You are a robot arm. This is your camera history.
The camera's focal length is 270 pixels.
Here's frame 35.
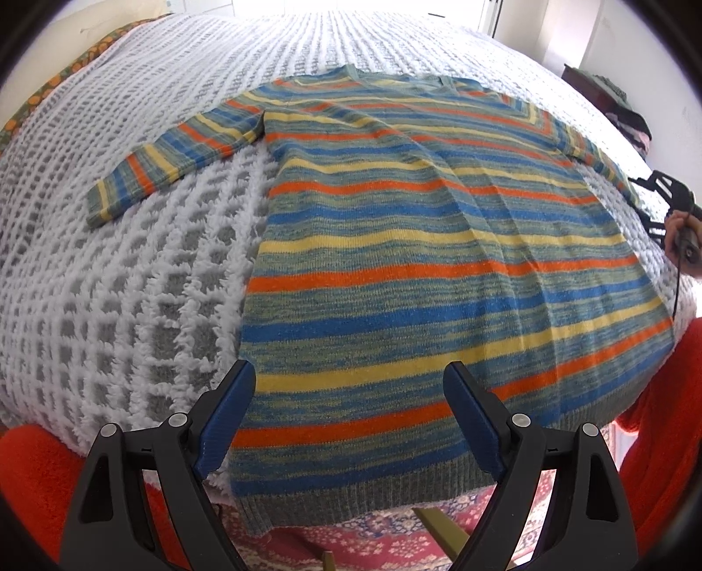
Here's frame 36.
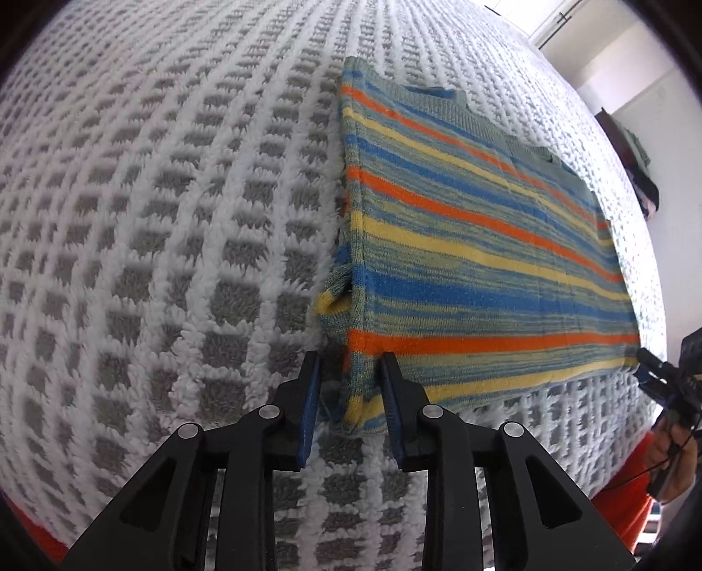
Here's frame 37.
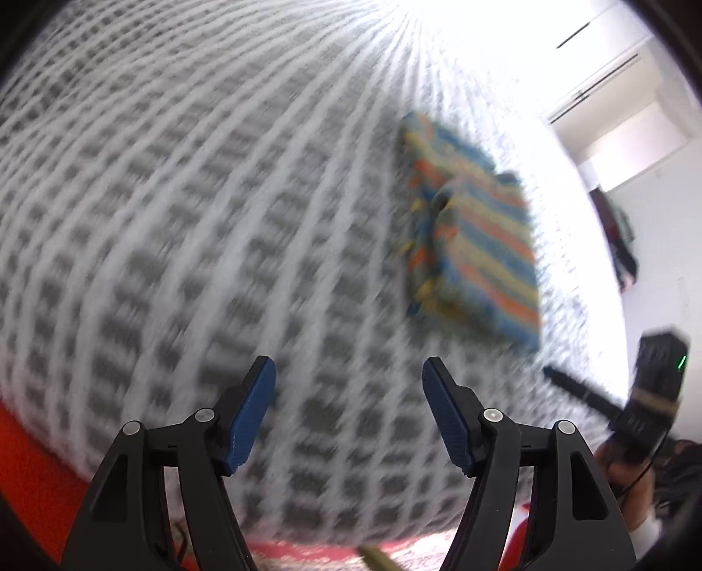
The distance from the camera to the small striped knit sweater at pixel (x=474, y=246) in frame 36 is 15.0 cm.
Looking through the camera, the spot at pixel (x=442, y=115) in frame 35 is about 26.1 cm away.
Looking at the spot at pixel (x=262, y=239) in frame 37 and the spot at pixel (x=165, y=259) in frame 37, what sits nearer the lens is the spot at pixel (x=165, y=259) in frame 37.
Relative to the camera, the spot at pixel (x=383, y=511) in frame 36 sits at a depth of 9.8 cm.
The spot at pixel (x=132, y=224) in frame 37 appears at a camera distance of 11.2 cm.
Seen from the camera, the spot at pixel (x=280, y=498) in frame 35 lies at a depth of 10.0 cm.
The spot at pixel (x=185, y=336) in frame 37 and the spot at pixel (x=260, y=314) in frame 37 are 3.9 cm apart.
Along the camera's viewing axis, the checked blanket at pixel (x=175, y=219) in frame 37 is 12.7 cm out.
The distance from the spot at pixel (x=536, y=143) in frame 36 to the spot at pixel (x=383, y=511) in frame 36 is 39.3 cm.
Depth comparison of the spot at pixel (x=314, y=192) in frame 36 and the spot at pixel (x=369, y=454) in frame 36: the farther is the spot at pixel (x=314, y=192) in frame 36.
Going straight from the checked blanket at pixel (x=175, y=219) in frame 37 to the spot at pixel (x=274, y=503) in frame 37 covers 15.9 cm.
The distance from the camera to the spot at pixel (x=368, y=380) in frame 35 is 12.6 cm.
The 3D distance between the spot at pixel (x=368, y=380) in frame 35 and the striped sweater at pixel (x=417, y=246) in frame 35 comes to 8.5 cm.
